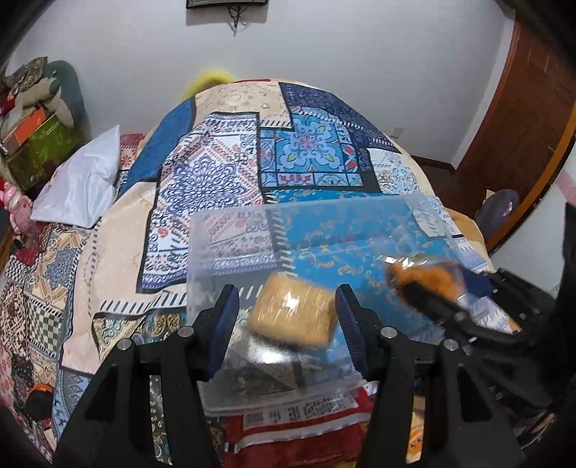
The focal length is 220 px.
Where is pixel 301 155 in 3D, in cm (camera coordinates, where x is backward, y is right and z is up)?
(-39.0, 2.3, 14.1)

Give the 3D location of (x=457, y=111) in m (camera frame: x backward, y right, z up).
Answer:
(-1.227, 1.406, 1.002)

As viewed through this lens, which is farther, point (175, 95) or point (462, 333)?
point (175, 95)

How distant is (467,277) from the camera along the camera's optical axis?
13.1cm

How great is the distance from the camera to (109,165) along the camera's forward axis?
504 mm

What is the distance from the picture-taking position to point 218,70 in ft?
3.01

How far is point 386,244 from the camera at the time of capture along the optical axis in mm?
273

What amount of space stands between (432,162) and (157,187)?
84.60 inches

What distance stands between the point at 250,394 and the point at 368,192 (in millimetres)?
376

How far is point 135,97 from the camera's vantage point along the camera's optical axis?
87.8 cm

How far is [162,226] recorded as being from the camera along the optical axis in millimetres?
268

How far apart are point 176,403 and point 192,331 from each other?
3.4 cm

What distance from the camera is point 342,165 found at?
0.40m

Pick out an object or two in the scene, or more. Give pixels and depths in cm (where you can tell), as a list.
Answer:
- patchwork quilt (223, 172): 34.6 cm
- white pillow (81, 187)
- toast-slice packet (293, 313): 12.8 cm
- clear plastic bin (310, 259)

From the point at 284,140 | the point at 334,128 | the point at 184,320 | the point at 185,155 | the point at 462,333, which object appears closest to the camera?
the point at 462,333

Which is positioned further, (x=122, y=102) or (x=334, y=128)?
(x=122, y=102)

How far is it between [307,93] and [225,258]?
442 millimetres

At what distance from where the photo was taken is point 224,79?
971 mm
